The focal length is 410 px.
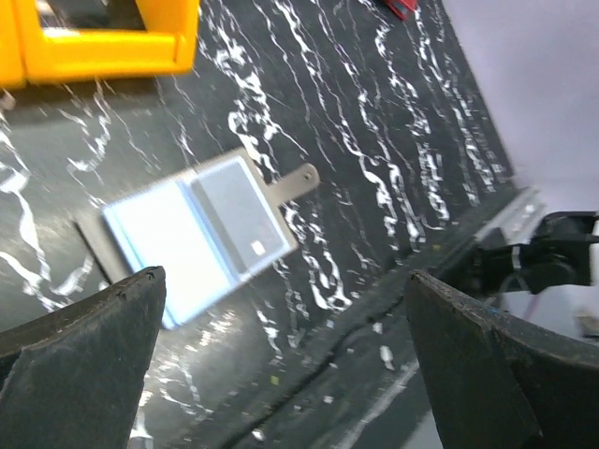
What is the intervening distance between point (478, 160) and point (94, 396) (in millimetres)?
671

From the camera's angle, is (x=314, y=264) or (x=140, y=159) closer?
(x=140, y=159)

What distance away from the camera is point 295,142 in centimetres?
41.6

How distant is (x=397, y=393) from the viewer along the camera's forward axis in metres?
0.421

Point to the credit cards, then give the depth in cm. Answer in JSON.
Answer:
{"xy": [241, 220], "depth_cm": 34.3}

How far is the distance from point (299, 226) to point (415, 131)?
0.263 meters

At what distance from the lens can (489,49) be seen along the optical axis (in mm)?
710

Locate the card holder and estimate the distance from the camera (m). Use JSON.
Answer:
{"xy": [195, 238], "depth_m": 0.306}

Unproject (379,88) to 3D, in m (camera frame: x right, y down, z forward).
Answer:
(0.104, -0.177, 0.530)

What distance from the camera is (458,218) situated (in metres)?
0.576

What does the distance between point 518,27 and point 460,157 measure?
0.845ft

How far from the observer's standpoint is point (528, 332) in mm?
88

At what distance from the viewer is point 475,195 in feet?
2.049

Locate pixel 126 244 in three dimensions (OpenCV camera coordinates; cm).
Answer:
(-11.7, 1.4, 27.0)

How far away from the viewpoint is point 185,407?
28.8cm

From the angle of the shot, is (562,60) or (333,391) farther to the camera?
(562,60)

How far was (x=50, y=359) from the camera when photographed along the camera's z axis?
0.251 feet

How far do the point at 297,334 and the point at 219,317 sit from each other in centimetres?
7.9

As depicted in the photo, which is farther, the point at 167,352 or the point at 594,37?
the point at 594,37
